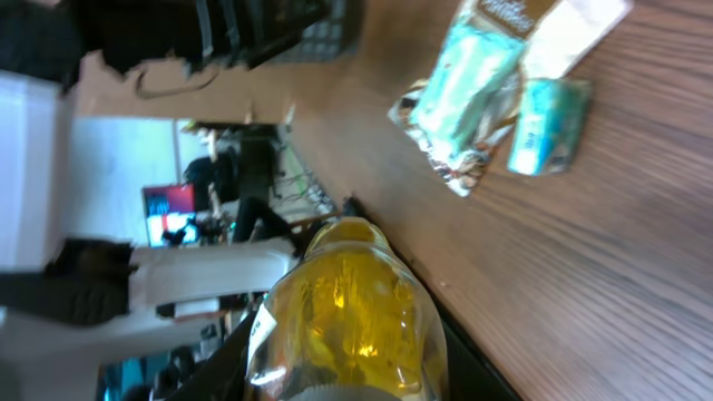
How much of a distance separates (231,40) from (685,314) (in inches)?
17.02

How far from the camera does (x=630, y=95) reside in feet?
0.868

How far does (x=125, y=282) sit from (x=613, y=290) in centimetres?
47.2

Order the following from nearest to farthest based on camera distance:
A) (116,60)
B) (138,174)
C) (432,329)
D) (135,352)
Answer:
(432,329), (116,60), (138,174), (135,352)

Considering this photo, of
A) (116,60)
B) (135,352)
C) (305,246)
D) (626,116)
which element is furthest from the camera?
(135,352)

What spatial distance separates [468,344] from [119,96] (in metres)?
0.846

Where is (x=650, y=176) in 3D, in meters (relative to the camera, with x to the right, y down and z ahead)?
(0.214, -0.016, 0.257)

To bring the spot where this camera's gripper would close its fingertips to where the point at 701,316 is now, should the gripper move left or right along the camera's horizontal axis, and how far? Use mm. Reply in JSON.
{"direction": "right", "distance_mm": 231}

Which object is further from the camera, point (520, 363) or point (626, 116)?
point (520, 363)

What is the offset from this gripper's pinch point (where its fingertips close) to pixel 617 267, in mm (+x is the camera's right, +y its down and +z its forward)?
(208, 19, 186)

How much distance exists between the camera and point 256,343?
0.077 m

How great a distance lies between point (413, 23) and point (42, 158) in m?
0.447

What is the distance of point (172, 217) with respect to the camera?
3.242m

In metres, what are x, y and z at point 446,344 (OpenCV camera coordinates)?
(0.020, 0.031, 0.076)

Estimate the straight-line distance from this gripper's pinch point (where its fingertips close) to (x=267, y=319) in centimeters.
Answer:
2.6

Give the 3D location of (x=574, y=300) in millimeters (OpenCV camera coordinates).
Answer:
(194, 89, 314)

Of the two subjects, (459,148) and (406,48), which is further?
(406,48)

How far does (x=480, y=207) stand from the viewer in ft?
1.330

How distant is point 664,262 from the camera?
0.253 metres

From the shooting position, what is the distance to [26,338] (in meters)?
3.689

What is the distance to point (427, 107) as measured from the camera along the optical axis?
0.385m

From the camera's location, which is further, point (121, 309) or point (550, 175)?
point (121, 309)

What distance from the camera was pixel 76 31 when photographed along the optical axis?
0.293 m

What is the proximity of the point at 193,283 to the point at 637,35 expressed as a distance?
0.496 meters

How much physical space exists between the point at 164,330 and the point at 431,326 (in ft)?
15.520

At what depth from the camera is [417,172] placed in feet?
1.663

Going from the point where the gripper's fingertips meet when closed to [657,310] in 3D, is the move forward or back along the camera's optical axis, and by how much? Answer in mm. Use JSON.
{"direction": "forward", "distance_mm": 163}
